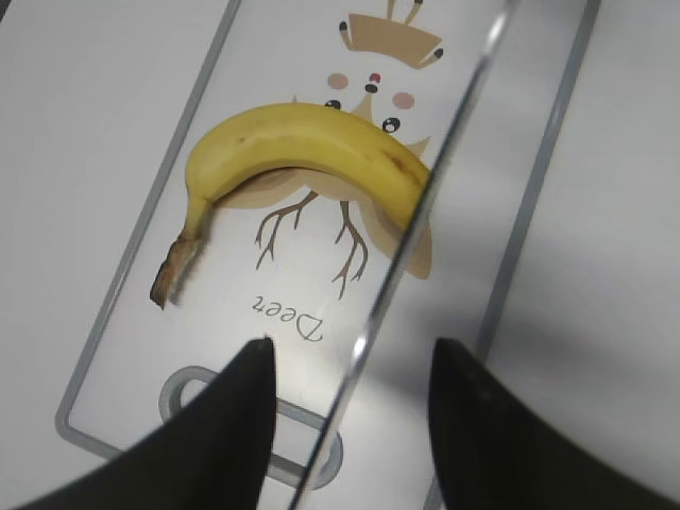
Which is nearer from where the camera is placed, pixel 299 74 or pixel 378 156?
pixel 378 156

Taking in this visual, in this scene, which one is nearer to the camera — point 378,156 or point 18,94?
point 378,156

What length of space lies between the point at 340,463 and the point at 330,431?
1.8 cm

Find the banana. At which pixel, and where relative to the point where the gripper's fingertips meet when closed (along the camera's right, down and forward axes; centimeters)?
[309,149], offset (-2.1, -8.1, 16.9)

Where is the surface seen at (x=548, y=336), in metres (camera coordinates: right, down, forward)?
(0.114, 0.056, 0.292)

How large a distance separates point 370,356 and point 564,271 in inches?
4.71

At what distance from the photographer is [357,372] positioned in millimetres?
298

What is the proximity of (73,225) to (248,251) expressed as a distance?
0.386 ft

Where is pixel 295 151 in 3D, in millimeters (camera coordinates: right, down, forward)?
(-26, -48, 291)

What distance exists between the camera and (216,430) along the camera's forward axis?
80mm

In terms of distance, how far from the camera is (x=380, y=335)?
0.983 feet

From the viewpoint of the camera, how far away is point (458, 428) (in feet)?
0.311

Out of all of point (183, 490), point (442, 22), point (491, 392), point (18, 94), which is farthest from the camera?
point (18, 94)

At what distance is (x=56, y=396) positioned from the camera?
0.322m

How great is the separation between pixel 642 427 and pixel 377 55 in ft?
0.843

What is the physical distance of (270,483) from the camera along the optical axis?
0.298m

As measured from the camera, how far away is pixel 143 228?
12.97 inches

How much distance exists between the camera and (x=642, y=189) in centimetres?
29.6
